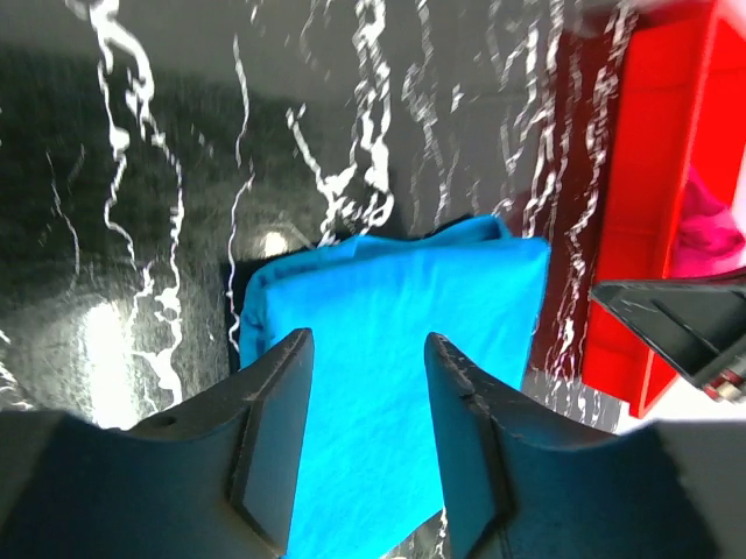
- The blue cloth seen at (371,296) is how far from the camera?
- Depth: 24.3 centimeters.
